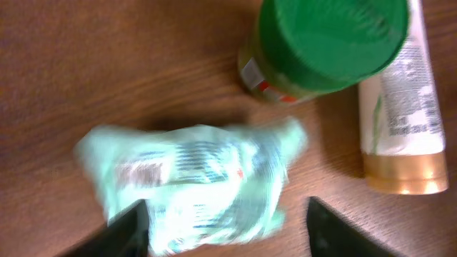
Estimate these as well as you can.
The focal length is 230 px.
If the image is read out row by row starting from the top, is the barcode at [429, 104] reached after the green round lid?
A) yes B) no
A
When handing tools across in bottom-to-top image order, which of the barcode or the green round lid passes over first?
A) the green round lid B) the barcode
B
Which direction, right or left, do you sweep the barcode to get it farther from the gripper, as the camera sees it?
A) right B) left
A
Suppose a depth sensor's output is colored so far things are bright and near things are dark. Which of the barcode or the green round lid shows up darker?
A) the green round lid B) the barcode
A
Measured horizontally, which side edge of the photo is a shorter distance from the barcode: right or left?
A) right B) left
A
